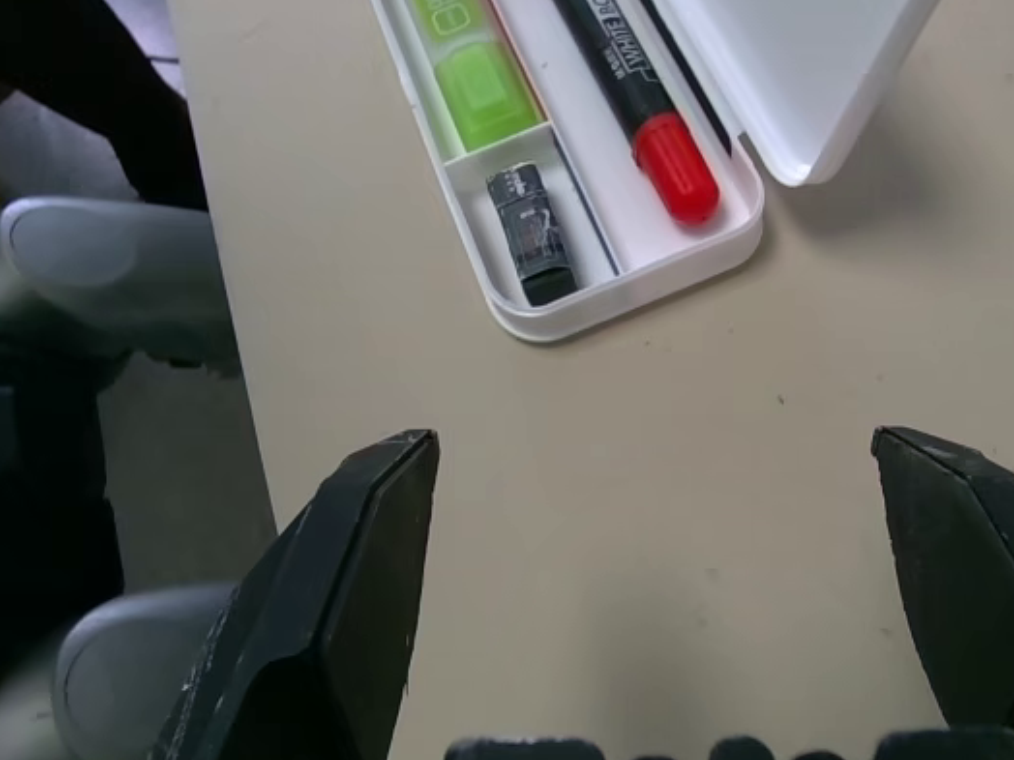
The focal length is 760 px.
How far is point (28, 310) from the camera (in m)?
0.389
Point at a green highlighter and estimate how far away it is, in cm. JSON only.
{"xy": [478, 74], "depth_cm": 24.8}
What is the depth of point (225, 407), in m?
1.119
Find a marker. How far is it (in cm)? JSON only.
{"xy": [662, 147], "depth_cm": 22.6}
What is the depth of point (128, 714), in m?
0.314
